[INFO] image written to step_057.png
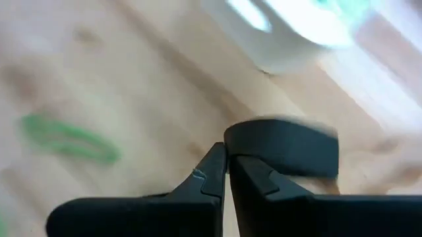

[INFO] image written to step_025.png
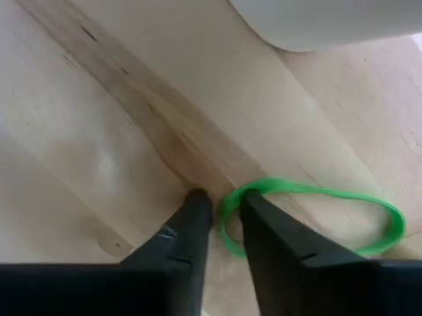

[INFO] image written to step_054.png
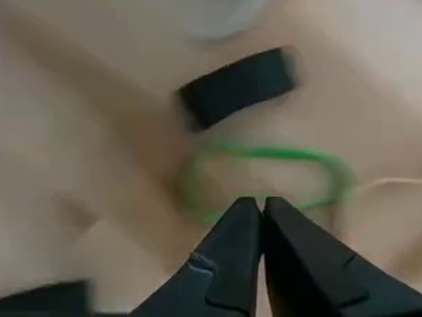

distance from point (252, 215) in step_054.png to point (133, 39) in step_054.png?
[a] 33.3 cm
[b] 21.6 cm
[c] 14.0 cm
c
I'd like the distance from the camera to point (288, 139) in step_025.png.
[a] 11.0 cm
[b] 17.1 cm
a
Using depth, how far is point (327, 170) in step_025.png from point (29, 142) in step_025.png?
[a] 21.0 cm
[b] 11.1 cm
b
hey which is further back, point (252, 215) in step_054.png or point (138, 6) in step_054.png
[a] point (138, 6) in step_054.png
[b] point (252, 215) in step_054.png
a
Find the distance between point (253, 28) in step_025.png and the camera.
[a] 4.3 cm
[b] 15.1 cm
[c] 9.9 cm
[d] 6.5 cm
c
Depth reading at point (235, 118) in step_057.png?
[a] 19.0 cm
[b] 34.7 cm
a
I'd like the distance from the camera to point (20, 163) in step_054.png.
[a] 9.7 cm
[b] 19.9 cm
b
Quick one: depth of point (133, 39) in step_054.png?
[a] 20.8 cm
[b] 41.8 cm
a
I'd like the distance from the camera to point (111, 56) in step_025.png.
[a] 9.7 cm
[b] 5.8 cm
a
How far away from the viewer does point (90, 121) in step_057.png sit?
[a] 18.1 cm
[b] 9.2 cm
a
